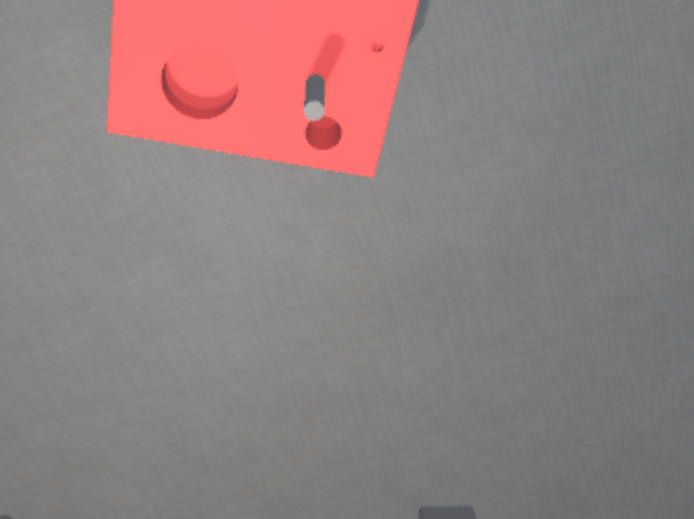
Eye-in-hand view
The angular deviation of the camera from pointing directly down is 33°.
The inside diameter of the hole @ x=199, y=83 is 0.032 m.
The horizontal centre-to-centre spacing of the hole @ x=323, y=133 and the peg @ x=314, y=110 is 0.022 m.
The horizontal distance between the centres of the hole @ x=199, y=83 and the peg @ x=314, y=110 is 0.047 m.
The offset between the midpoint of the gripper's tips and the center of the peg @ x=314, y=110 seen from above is 0.028 m.
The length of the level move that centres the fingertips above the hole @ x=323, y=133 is 0.050 m.
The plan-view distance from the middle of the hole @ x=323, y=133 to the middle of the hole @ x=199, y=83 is 0.055 m.
